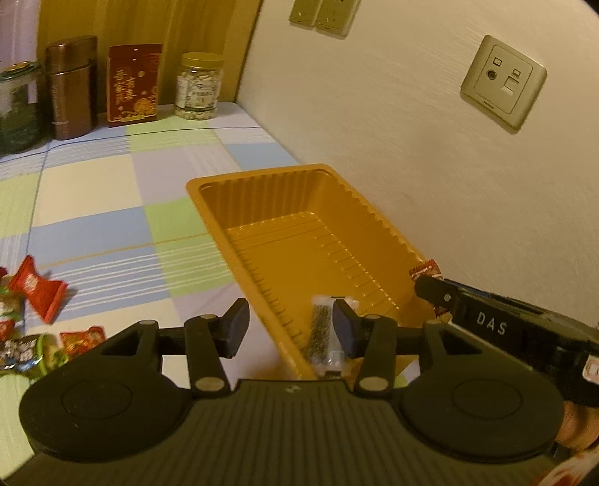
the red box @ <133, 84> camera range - 41 cm
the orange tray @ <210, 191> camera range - 30 cm
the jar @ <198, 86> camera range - 48 cm
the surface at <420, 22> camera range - 25 cm
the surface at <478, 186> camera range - 27 cm
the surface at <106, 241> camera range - 27 cm
